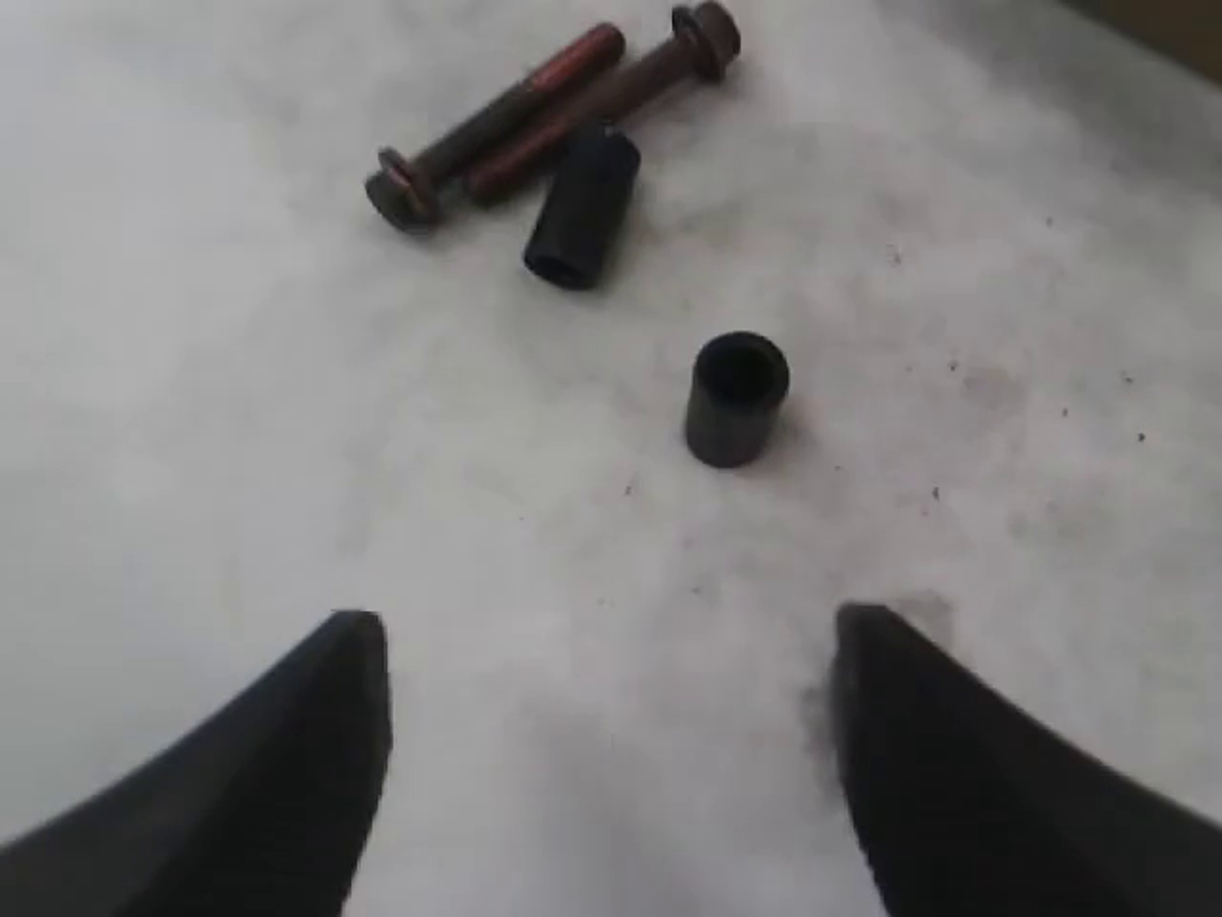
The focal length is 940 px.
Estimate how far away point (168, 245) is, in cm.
22.9
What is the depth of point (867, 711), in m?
0.11
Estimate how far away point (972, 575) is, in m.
0.19
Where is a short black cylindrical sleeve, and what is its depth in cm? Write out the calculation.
Location: (739, 396)
Opposite edges: (690, 392), (779, 407)
Span in the image = √((779 − 690)² + (407 − 392)²) = 90 px
Actual span ≈ 1.7 cm
Depth = focal length × actual span / span in the image = 940 × 1.7 / 90 = 17.8 cm
